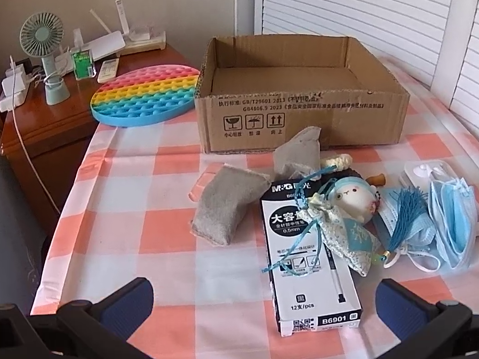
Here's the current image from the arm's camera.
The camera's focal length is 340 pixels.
If the image centre were the origin and the x-axis pointed left, would the rainbow-striped pop toy's x value be positive or negative?
positive

Suppose wrapping paper unrolled sideways across the frame reached the grey pouch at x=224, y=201 first and the rainbow-striped pop toy second. Which edge, left or right, did it start at?
right

